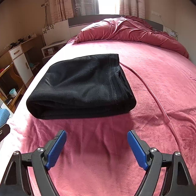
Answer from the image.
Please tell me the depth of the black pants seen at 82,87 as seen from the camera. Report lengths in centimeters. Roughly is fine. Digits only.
26
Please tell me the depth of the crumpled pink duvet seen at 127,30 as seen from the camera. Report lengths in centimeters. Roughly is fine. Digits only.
96
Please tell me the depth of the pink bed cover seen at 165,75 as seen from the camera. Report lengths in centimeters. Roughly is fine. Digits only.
40
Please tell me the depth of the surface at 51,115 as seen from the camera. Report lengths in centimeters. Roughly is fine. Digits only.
27
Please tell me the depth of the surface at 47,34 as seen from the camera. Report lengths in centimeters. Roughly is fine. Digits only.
149
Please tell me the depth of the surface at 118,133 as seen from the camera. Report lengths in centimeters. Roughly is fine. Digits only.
24
